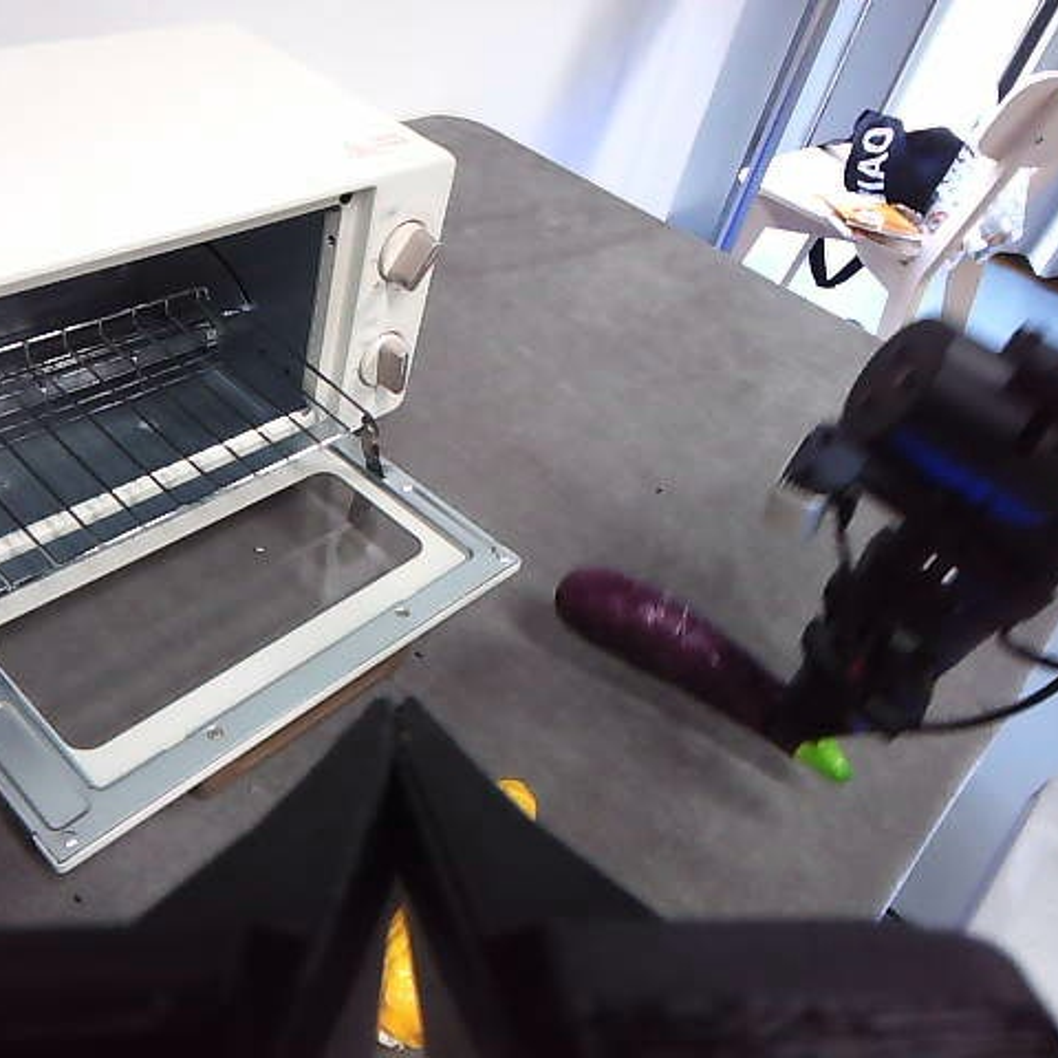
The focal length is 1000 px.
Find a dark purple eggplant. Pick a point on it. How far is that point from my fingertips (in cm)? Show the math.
Where the fingertips would meet: pixel (401, 770), depth ≈ 12.3 cm
Dark purple eggplant: pixel (653, 629), depth ≈ 54.7 cm
Forward = object depth - fingertip depth = 54.7 - 12.3 = 42.4 cm
Right of the fingertips ≈ 14.1 cm
Down from the fingertips ≈ 2.5 cm
Total distance = √(forward² + right² + down²) = √(42.4² + 14.1² + 2.5²) = 44.8 cm
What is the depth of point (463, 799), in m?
0.100
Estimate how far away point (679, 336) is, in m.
0.869
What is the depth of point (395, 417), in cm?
71.9
